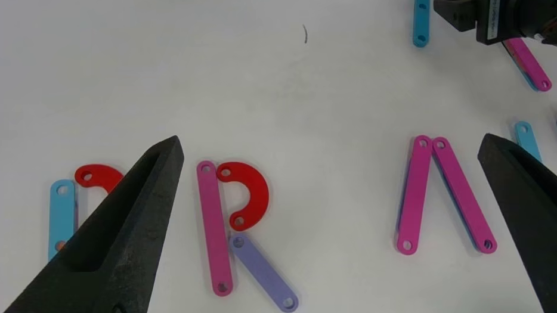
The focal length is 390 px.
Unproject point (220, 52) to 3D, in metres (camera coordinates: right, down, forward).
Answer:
(-0.066, -0.120, 0.452)

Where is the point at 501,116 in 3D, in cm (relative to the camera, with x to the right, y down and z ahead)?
(27.0, -4.8, 44.6)

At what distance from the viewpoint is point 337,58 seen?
1.509ft

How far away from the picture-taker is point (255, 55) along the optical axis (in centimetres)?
45.3

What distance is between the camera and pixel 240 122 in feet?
1.365

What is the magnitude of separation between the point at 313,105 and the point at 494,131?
0.709 ft

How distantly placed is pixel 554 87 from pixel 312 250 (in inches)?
15.09

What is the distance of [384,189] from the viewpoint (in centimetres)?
39.7

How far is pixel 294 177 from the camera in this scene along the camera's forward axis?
1.298ft

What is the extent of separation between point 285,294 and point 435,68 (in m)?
0.326

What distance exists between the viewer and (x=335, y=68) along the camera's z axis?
45.4cm

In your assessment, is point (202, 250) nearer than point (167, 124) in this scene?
Yes

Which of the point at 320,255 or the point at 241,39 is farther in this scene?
the point at 241,39

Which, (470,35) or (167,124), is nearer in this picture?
(167,124)

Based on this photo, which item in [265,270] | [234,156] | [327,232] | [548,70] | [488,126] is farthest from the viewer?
[548,70]

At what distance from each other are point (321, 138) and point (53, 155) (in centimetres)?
26.7

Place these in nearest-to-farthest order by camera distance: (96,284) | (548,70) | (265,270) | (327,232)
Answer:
(96,284)
(265,270)
(327,232)
(548,70)

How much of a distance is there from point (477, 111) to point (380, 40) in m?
0.148

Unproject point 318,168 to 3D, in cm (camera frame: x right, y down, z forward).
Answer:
(4.3, 1.3, 40.2)

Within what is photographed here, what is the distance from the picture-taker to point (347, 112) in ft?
1.416

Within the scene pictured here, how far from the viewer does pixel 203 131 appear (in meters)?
0.409

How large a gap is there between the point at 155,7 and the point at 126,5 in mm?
33

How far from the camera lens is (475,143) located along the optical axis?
0.428 metres
